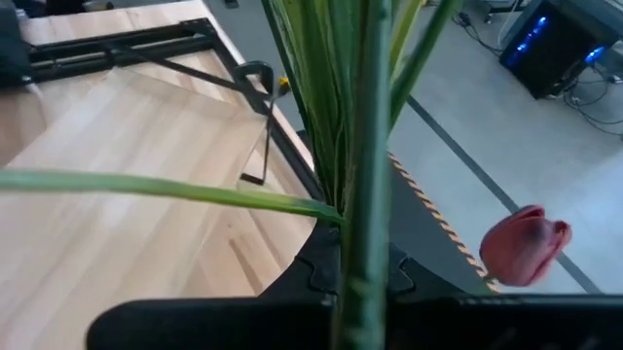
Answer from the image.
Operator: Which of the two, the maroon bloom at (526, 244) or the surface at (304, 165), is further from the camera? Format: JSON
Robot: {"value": "surface at (304, 165)"}
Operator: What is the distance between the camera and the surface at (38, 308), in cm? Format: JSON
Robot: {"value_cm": 23.3}
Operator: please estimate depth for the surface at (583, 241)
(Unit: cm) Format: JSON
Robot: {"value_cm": 166.3}
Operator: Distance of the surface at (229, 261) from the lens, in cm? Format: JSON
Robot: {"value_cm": 42.4}
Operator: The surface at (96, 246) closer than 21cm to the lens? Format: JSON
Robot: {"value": false}
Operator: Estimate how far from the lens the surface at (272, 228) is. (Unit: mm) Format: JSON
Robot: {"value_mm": 461}
